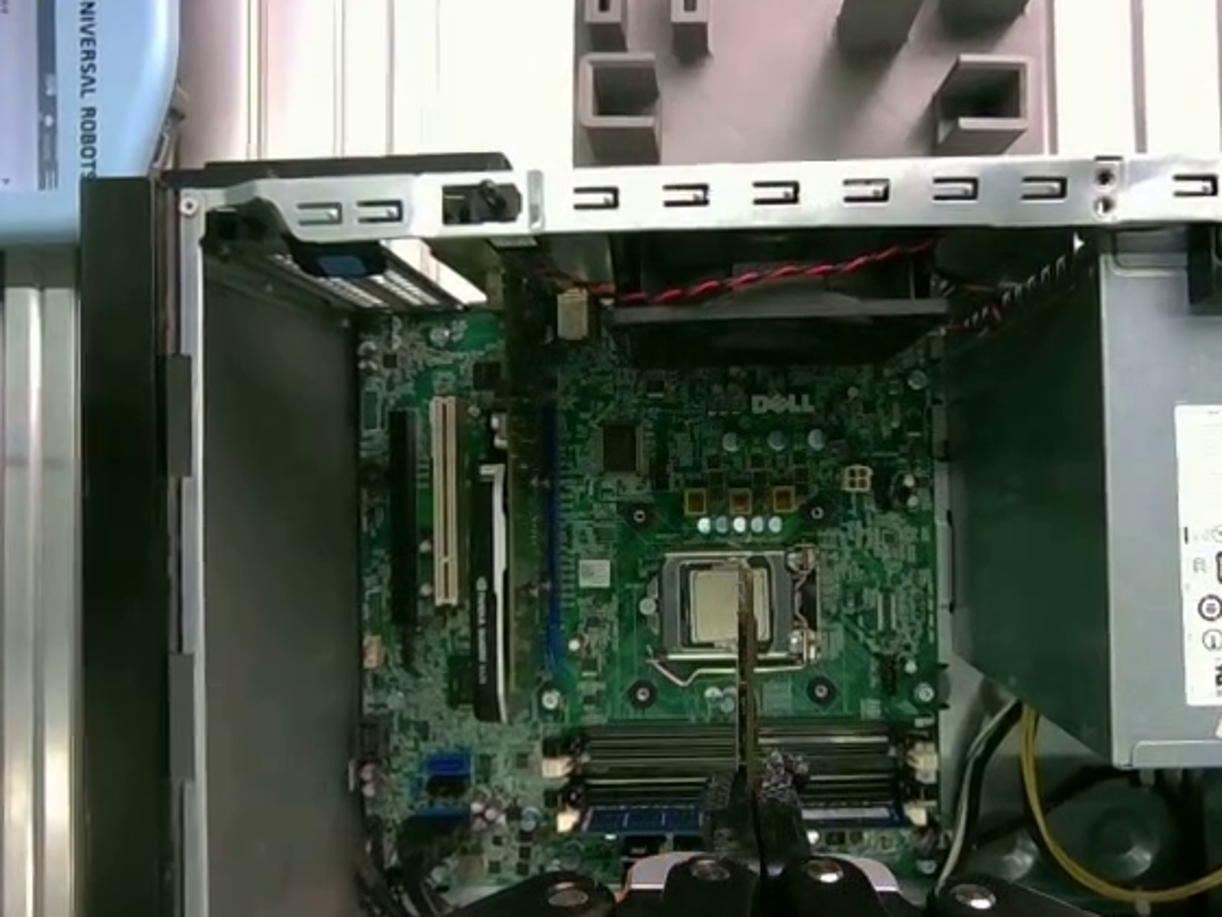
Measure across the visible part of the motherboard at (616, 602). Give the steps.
True size: about 24.4 cm
Edge pixels: (362, 602), (935, 602)
Size in pixels = 935 - 362 = 573 px
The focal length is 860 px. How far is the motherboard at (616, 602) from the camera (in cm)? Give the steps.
Depth = focal length * true size / size in pixels = 860 * 24.4 / 573 = 36.6 cm
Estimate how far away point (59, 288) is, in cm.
38.8
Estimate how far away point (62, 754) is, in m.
0.386
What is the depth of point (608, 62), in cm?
34.1
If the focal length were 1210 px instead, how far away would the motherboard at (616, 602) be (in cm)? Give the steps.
Depth = focal length * true size / size in pixels = 1210 * 24.4 / 573 = 51.5 cm
